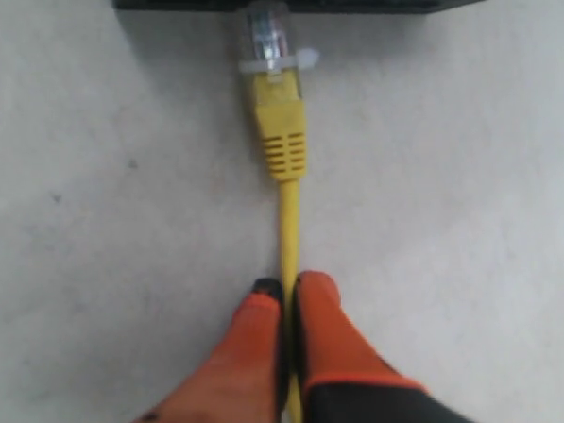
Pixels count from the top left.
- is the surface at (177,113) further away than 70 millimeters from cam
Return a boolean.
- True
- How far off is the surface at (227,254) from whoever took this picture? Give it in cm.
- Approximately 12.8 centimeters.
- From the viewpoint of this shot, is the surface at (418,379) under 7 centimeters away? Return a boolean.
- False
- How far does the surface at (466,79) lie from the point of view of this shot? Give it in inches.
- Approximately 5.6 inches.
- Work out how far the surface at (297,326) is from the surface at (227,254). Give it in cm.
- Approximately 3.4 centimeters.
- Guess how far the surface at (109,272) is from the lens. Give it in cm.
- Approximately 11.9 centimeters.
